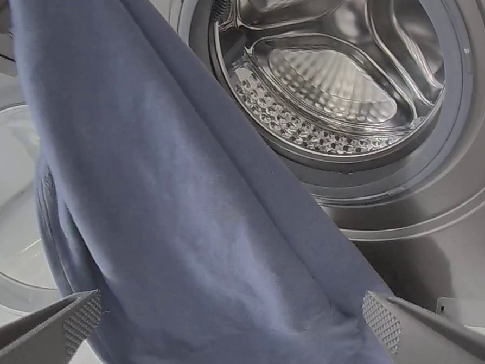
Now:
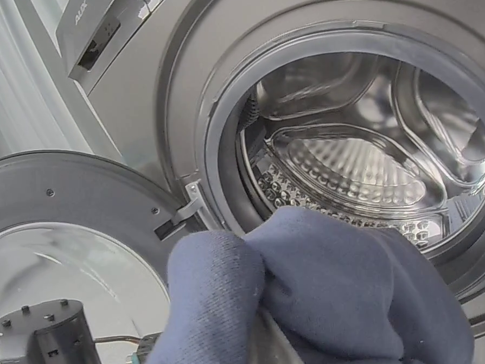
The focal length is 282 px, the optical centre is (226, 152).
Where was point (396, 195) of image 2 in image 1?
[369, 112]
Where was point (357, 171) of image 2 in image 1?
[332, 84]
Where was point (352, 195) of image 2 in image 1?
[326, 108]
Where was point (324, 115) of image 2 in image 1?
[303, 27]
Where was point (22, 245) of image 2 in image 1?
[8, 129]
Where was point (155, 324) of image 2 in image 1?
hidden
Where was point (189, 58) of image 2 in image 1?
out of view
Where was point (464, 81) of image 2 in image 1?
out of view
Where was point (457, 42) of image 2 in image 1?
out of view
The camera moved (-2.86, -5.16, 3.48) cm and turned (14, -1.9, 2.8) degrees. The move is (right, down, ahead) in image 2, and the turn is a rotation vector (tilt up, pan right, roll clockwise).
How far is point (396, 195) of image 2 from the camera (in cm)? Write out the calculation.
In image 1: (369, 112)
Lens distortion: too large to triangulate
Depth ~ 51.1 cm
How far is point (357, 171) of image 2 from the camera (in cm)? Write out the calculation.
In image 1: (332, 84)
Lens distortion: too large to triangulate
Depth ~ 54.2 cm
